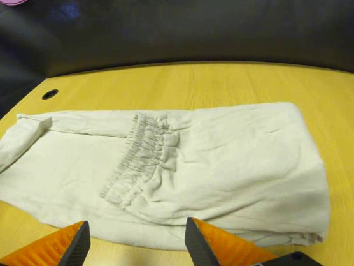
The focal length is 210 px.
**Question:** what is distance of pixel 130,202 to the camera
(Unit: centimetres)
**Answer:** 19.8 cm.

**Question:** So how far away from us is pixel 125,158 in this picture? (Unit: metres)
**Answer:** 0.213 m.

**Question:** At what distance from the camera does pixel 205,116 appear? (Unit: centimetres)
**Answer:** 29.7 cm.

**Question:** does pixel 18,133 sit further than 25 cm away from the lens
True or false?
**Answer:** True.

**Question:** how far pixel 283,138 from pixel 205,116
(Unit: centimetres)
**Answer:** 11.8 cm.

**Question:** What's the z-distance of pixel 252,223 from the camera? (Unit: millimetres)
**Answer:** 171 mm.

